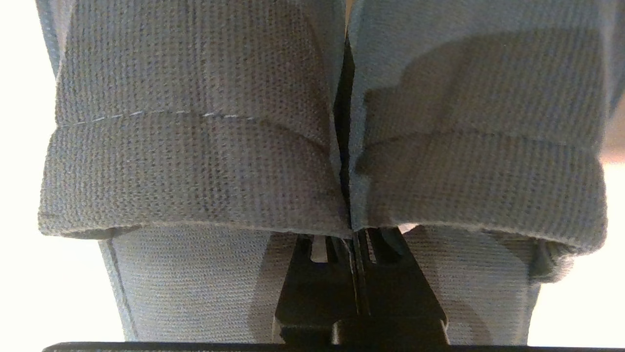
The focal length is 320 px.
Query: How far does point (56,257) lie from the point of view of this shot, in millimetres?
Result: 283
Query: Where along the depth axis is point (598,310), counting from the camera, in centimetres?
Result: 25.5
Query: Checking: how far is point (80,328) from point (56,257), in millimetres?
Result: 69
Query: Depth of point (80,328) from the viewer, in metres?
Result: 0.285
